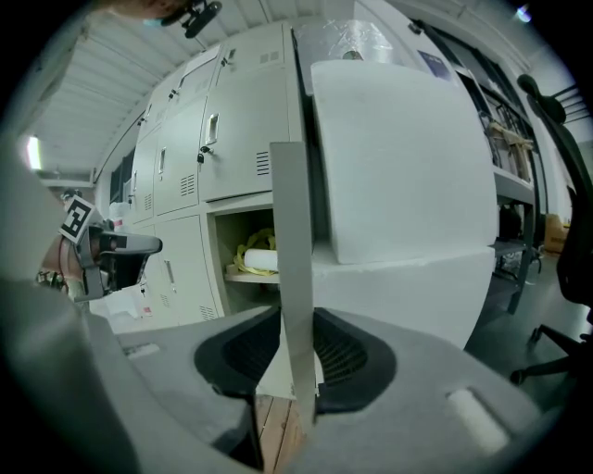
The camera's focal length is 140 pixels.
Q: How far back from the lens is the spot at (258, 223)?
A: 73.7 cm
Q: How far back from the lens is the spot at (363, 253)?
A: 25.3 cm
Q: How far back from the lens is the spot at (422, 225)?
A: 22.6 cm
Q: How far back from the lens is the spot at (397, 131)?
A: 20.8 cm
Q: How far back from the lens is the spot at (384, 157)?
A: 22.2 cm
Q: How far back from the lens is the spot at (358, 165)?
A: 23.3 cm
